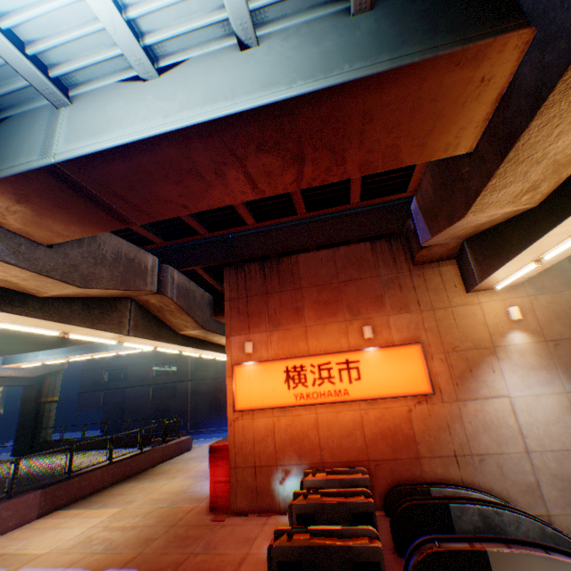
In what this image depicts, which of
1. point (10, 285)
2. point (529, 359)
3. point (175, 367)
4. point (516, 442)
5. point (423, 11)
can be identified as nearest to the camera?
point (423, 11)

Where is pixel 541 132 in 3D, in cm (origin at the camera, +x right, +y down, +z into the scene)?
(362, -217, 404)

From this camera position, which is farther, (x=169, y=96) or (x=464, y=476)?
(x=464, y=476)

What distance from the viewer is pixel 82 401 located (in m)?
39.2

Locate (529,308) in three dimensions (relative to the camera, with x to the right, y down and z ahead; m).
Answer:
(8.01, 0.75, 9.38)

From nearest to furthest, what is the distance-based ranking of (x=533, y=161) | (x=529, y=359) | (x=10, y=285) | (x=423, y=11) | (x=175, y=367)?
(x=423, y=11)
(x=533, y=161)
(x=10, y=285)
(x=529, y=359)
(x=175, y=367)

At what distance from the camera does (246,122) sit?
439 cm

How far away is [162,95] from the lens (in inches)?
184

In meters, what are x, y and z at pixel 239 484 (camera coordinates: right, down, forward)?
(-1.55, 6.70, 9.64)

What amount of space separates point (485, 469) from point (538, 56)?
9.92m

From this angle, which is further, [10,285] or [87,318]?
[87,318]

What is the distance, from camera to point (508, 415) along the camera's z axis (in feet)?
28.3

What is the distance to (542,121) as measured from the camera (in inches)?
152

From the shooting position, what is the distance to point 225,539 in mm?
7785

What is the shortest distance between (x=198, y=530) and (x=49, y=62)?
11.7 meters

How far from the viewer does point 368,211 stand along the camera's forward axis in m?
11.7

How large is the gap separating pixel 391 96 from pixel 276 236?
8343 millimetres

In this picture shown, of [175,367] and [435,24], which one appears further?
[175,367]

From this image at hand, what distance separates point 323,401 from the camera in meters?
9.68

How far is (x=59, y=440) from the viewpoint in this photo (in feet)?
88.2

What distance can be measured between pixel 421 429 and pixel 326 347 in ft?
12.6

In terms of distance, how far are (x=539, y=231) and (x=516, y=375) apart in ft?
17.2

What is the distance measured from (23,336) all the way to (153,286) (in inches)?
546
